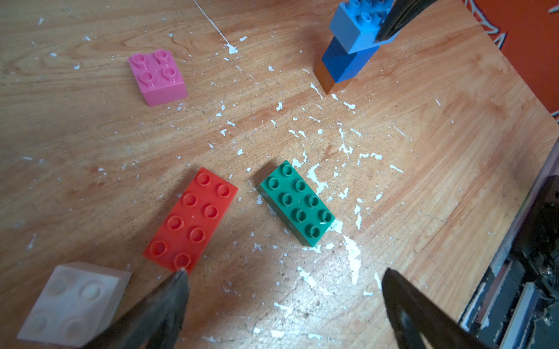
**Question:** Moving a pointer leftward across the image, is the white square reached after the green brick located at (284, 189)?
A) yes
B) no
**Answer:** A

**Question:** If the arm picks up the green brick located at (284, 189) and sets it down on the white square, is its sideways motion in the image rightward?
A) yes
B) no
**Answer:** B

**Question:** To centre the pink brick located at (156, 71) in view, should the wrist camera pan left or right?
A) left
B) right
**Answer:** A

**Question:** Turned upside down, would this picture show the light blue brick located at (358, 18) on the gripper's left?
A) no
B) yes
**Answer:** B

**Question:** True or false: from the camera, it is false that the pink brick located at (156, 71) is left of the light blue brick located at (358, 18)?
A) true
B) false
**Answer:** B

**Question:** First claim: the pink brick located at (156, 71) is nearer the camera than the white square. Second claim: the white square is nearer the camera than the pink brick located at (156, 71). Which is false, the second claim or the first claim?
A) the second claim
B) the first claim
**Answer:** B

